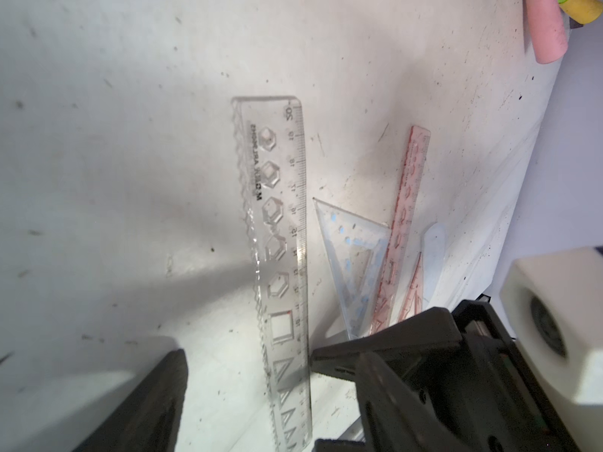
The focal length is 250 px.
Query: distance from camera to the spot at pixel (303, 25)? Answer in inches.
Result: 3.7in.
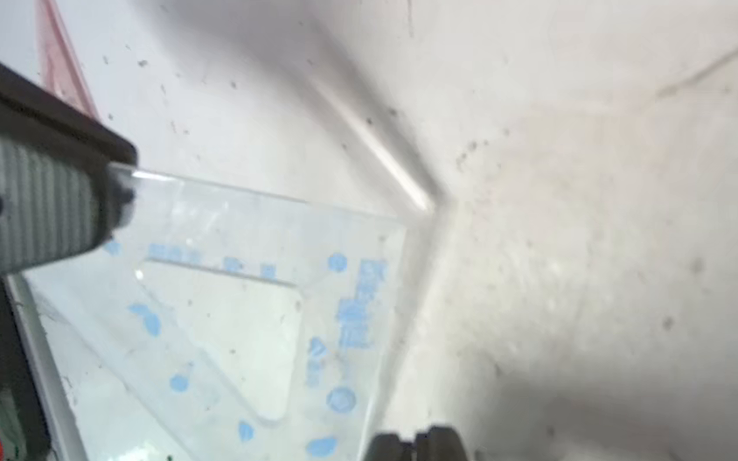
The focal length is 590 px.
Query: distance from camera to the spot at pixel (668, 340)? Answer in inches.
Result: 3.2in.
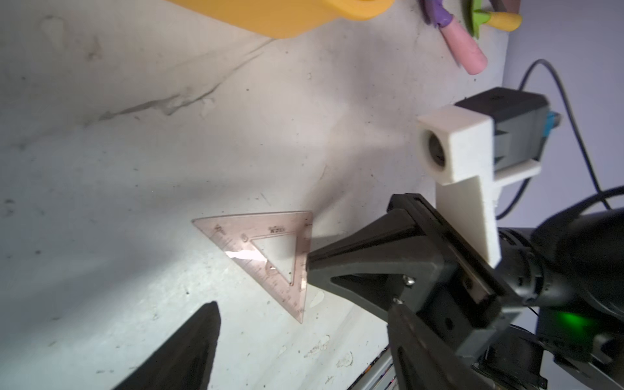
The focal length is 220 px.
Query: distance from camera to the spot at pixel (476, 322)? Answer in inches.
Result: 4.7in.
